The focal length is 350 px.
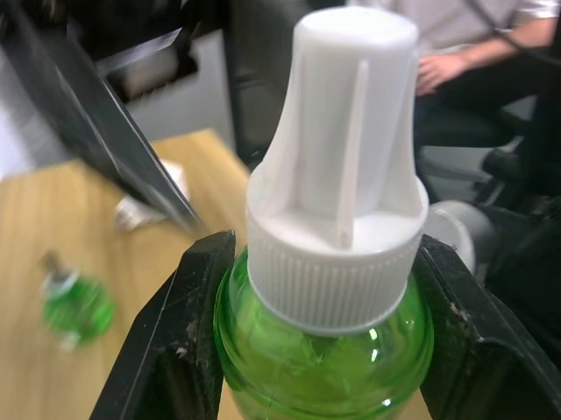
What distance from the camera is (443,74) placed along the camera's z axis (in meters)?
0.817

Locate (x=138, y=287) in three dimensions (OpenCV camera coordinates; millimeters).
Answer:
(-119, 66, 291)

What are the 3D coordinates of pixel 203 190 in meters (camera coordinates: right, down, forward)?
(-0.089, -0.023, 0.410)

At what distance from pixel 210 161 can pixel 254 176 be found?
1.366 ft

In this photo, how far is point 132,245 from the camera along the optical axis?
336 mm

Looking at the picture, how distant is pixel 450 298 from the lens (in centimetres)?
6.2

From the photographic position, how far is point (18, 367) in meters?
0.241

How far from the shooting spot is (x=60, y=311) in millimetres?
241

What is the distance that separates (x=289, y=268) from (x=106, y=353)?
0.808ft

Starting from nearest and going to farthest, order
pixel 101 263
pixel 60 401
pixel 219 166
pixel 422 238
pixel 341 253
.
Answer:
pixel 341 253
pixel 422 238
pixel 60 401
pixel 101 263
pixel 219 166

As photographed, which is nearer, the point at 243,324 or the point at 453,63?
the point at 243,324

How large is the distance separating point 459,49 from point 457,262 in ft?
3.365

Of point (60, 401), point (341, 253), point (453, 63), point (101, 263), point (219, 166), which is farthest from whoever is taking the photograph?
point (453, 63)

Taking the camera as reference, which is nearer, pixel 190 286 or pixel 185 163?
pixel 190 286

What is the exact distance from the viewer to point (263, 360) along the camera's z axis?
0.061 meters

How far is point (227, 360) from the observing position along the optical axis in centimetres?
6.5

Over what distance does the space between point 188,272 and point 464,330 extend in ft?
0.169

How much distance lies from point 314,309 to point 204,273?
0.025 m

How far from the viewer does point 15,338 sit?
258mm

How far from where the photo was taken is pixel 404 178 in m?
0.057

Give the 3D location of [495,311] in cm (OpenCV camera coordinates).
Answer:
(3.8, 1.8, 6.1)

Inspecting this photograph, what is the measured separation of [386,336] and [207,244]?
0.043m

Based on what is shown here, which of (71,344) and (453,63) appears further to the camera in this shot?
(453,63)
